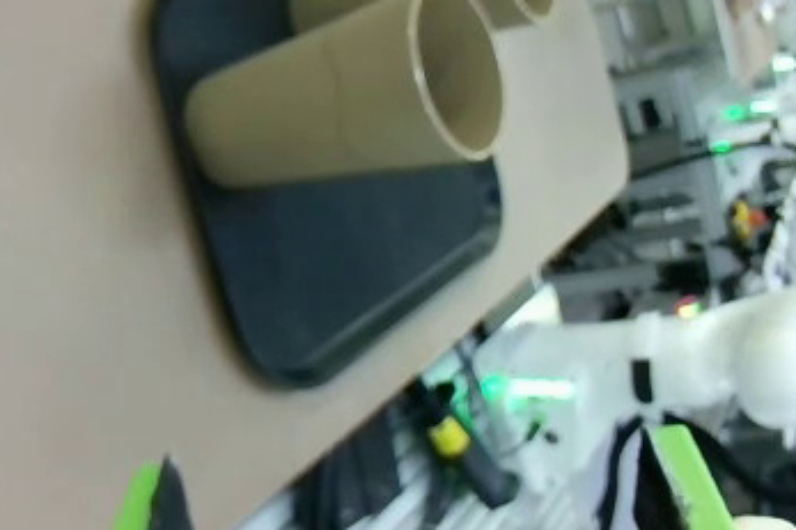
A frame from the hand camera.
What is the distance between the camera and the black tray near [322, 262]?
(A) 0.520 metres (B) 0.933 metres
A
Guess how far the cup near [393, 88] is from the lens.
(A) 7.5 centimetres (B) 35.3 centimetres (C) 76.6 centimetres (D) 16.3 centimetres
B
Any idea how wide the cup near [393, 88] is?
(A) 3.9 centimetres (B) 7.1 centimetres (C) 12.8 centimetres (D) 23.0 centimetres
B
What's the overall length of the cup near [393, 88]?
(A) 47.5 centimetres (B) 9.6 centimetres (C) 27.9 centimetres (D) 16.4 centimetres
D
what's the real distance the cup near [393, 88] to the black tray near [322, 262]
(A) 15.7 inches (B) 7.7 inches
B
